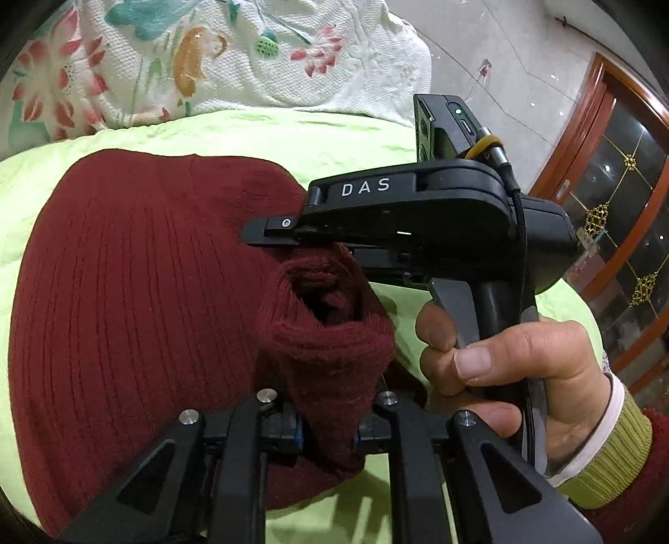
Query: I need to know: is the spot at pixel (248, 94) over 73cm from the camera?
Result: No
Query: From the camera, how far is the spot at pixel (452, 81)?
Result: 82.3cm
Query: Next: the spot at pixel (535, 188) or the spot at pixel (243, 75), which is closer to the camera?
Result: The spot at pixel (243, 75)
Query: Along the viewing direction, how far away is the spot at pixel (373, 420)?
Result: 7.3cm
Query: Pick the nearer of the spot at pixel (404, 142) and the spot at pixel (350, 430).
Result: The spot at pixel (350, 430)
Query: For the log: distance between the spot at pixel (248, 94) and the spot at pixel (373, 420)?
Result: 46.3cm
